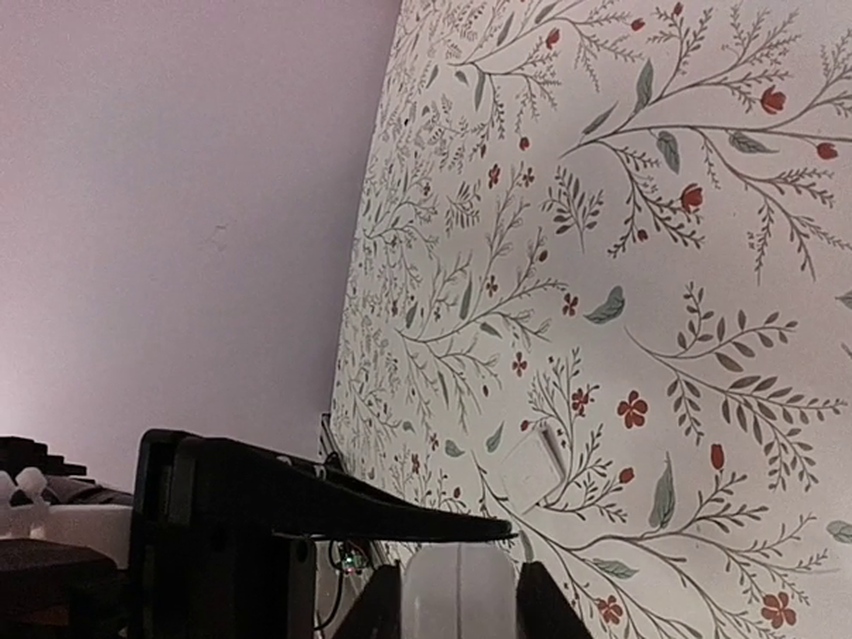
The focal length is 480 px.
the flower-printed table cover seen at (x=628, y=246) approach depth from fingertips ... 5.6 inches
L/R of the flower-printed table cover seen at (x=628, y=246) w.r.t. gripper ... right
